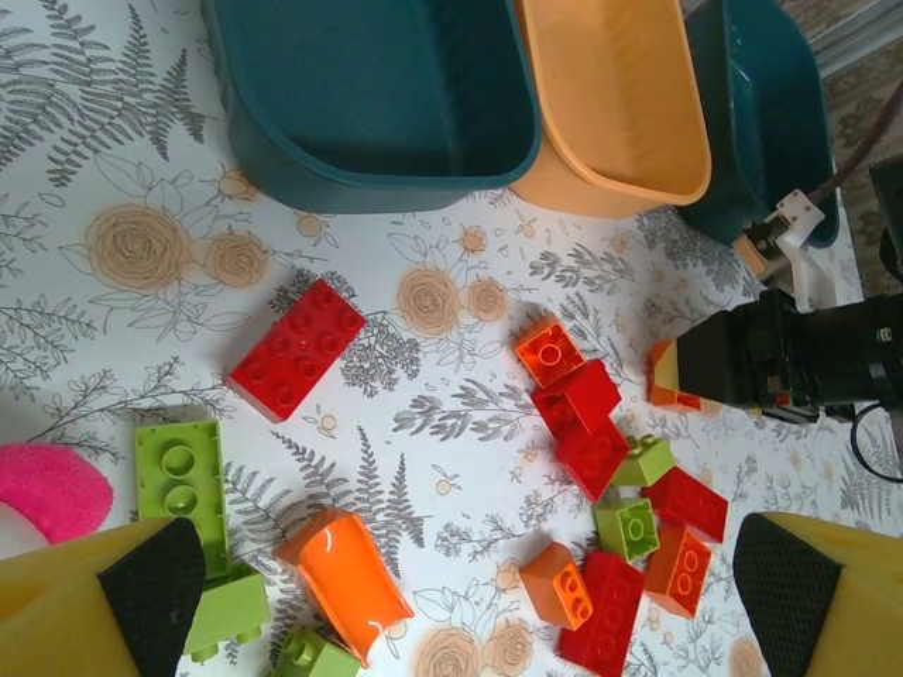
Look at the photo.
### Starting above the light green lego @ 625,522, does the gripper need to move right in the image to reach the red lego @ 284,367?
no

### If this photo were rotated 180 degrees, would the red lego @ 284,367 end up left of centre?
no

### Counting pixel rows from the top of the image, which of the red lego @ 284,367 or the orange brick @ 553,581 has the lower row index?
the red lego

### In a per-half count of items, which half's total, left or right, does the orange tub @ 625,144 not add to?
left

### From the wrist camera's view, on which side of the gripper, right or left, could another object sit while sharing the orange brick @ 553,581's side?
right

